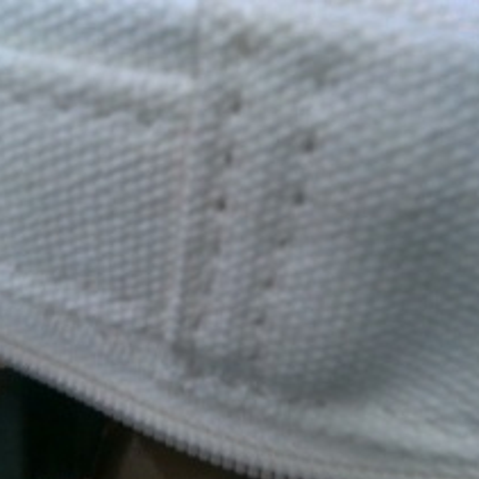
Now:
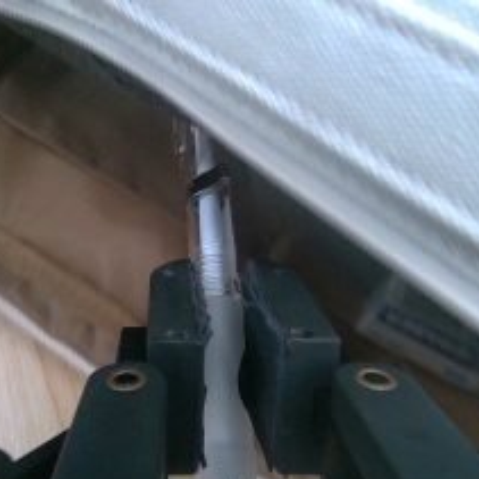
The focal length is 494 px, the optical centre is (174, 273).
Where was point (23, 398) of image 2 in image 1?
out of view
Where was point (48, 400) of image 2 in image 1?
out of view
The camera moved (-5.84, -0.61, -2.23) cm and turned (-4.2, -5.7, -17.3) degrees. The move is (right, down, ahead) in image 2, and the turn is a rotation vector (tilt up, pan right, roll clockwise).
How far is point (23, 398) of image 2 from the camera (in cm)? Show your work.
In image 1: out of view, so can't triangulate
Depth by eye ≈ 14.0 cm
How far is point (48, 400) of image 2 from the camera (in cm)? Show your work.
In image 1: out of view, so can't triangulate
Depth by eye ≈ 14.0 cm
